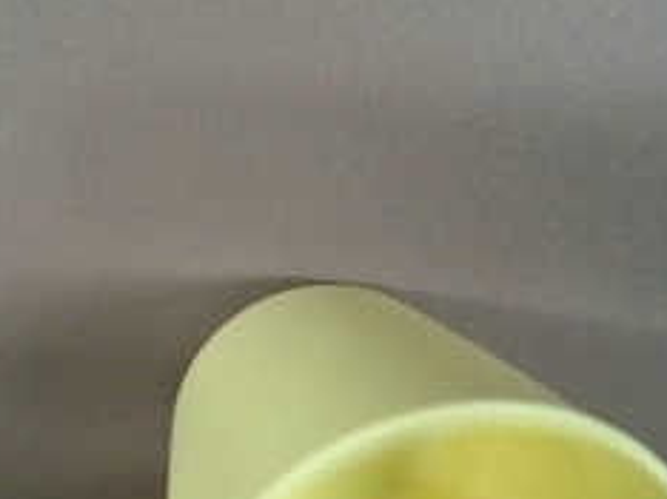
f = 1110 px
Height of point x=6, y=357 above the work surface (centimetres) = 0
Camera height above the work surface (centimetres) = 20
